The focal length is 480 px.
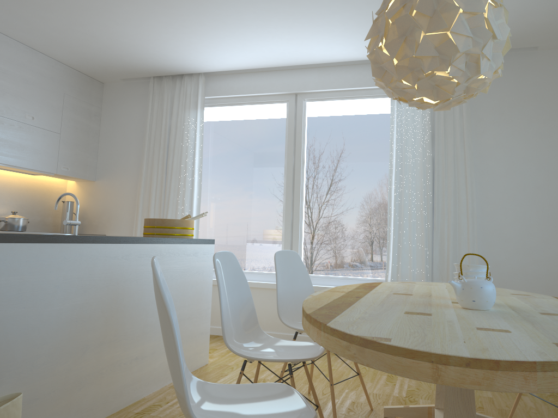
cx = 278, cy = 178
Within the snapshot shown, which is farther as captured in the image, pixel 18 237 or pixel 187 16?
pixel 187 16

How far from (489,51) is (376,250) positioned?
110 inches

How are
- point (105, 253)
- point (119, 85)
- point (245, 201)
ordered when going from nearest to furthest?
point (105, 253) → point (245, 201) → point (119, 85)

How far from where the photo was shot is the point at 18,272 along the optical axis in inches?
79.2

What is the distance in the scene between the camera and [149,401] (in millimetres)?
2808

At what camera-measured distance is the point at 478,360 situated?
104cm

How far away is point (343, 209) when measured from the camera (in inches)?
184

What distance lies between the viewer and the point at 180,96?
5.21m

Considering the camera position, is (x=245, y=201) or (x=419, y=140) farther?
(x=245, y=201)

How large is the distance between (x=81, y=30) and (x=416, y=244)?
137 inches

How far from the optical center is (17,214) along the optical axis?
493cm

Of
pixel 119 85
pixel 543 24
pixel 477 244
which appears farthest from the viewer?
pixel 119 85

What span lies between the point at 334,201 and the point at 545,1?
93.8 inches

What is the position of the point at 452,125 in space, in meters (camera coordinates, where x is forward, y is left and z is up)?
(4.33, -1.56, 0.48)

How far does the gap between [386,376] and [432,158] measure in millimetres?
1919

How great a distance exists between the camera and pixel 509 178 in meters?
4.19

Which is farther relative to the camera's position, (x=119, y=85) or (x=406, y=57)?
(x=119, y=85)

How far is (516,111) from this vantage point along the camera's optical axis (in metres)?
4.24

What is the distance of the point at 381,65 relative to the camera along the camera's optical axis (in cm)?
219

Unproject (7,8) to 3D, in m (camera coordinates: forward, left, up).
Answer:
(3.82, 2.15, 1.35)

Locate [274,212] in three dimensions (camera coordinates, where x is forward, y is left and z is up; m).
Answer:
(4.89, 0.04, -0.34)

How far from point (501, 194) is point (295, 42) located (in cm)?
224

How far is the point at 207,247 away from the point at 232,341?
5.25ft
